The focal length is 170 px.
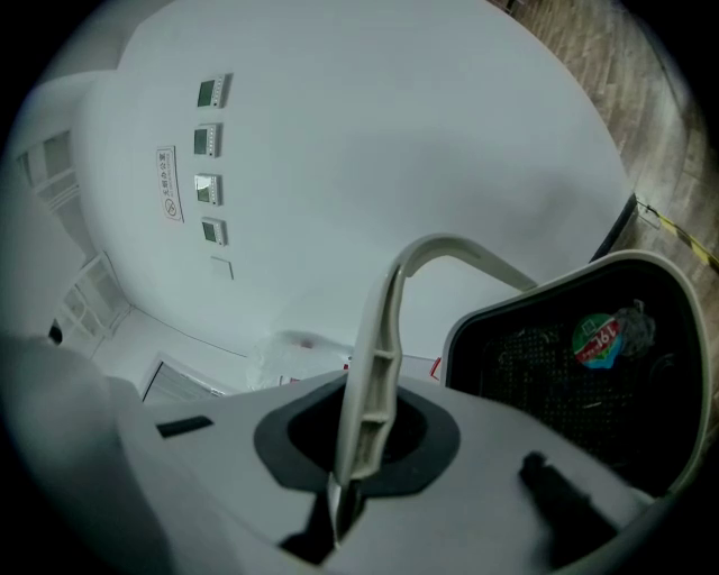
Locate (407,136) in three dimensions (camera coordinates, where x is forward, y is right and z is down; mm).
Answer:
(262, 89, -296)

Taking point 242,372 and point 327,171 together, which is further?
point 242,372

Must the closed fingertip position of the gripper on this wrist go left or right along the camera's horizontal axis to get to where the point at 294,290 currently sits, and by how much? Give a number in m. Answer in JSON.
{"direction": "left", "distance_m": 0.215}

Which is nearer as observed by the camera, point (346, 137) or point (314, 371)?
point (346, 137)

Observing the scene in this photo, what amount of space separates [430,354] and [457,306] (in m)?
0.329

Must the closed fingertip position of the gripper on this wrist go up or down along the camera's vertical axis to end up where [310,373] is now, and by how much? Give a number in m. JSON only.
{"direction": "down", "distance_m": 0.298}

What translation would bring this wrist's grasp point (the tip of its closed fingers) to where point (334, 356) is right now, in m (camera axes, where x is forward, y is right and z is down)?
(0.638, -0.119, 0.266)

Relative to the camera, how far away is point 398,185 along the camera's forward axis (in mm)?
326

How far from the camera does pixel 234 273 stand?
0.518 m

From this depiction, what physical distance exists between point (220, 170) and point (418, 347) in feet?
3.021

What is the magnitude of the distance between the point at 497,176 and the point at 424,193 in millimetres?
180

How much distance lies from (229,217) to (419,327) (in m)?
0.720

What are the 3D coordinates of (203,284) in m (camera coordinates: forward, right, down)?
(0.572, -0.673, -0.012)

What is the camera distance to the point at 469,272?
44.2 centimetres

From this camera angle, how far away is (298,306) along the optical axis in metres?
0.591

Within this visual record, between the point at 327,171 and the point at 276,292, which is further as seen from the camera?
the point at 276,292

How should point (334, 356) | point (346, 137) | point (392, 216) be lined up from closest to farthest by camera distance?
point (346, 137) → point (392, 216) → point (334, 356)

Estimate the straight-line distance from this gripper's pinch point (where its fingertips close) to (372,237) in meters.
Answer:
0.352

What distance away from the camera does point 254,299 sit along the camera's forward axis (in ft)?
1.946

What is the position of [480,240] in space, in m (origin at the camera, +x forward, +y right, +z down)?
(0.381, 0.308, -0.121)

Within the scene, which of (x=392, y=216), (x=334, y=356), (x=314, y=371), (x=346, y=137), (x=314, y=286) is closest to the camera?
(x=346, y=137)

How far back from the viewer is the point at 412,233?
15.39 inches

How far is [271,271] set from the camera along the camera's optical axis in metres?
0.499

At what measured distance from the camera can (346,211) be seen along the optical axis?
14.67 inches

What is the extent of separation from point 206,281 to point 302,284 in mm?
456

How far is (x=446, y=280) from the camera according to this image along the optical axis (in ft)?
1.530

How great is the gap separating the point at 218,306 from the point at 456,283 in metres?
0.973
